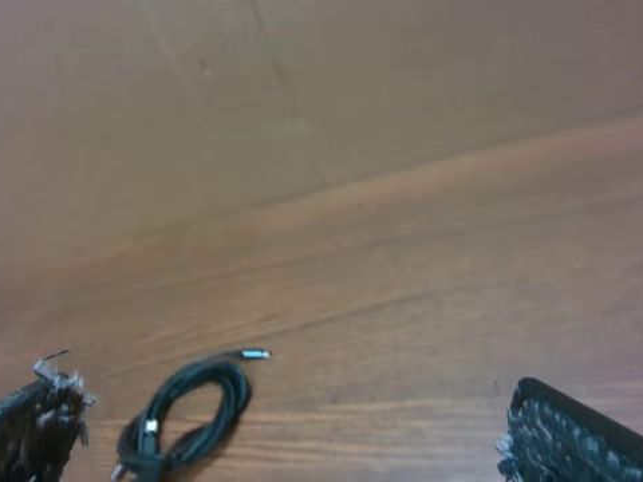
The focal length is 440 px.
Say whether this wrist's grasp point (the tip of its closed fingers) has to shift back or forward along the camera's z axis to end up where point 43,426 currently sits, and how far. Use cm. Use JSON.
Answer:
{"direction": "back", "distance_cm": 1.7}

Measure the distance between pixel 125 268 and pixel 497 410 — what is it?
60.1 centimetres

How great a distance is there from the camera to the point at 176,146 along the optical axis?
26.39 inches

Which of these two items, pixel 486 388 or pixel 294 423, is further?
pixel 294 423

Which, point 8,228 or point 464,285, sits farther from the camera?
point 8,228

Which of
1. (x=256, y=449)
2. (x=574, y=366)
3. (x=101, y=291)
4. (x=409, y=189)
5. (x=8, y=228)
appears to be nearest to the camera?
(x=574, y=366)

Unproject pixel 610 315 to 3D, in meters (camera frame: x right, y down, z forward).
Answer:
(0.230, 0.059, 0.357)

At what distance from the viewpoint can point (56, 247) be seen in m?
0.847

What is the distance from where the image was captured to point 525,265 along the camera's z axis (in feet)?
1.395

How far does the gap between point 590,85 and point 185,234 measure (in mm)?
617

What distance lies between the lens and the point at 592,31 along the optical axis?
0.510 metres

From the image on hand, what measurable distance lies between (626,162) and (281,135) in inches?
16.72

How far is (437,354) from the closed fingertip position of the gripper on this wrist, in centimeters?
31.3

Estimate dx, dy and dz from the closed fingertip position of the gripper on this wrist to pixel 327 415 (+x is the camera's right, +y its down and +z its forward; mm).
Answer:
(10, 115, 277)

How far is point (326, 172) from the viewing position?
2.186ft

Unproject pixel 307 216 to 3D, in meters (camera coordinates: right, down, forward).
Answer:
(-0.021, -0.036, 0.636)

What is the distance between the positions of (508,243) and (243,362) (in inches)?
11.88

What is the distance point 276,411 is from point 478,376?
0.177m

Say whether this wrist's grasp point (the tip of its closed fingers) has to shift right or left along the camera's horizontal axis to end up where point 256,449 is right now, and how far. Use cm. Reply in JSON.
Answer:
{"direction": "left", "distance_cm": 5.1}

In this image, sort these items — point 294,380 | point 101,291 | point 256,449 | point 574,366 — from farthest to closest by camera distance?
1. point 101,291
2. point 294,380
3. point 256,449
4. point 574,366

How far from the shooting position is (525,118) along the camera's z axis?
22.87 inches

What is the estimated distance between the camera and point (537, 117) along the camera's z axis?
0.578 m

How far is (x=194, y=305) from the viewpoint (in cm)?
56.0

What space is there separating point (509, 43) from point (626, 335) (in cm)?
36.1

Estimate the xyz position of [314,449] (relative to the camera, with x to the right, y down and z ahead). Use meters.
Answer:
(-0.006, 0.170, 0.354)

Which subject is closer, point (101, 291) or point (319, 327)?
point (319, 327)

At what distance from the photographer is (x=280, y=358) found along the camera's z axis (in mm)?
441
